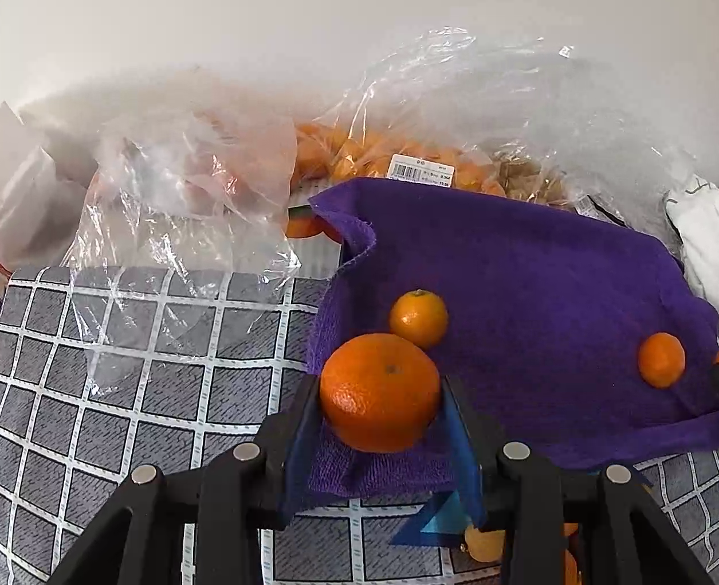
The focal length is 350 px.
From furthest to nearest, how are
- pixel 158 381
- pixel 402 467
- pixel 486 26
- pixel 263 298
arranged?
pixel 486 26
pixel 263 298
pixel 158 381
pixel 402 467

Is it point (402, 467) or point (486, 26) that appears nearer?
point (402, 467)

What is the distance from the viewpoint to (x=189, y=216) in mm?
222

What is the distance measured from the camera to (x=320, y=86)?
327mm

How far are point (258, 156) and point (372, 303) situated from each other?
0.467 ft

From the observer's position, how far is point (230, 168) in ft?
0.76

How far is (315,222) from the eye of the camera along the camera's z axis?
0.28m

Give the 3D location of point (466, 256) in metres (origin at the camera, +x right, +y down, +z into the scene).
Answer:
(0.082, -0.028, 0.262)

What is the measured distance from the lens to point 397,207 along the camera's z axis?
26.0 cm

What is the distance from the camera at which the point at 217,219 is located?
0.737ft

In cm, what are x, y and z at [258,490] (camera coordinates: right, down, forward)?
(-2.3, 4.4, 6.7)

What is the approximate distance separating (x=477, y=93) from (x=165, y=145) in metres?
0.29

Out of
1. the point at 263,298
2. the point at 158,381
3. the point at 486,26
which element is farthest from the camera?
the point at 486,26

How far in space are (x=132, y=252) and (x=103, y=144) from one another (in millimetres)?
108

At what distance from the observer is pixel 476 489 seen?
0.216 feet

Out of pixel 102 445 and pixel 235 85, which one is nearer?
pixel 102 445

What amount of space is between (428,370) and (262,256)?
138mm

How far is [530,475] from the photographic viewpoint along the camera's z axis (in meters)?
0.06

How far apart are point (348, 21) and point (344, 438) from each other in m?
0.36

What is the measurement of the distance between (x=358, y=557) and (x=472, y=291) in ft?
0.60

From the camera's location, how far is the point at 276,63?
1.008 ft

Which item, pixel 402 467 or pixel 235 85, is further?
pixel 235 85

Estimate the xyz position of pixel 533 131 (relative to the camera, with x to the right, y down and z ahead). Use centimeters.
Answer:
(18.5, -17.5, 31.7)
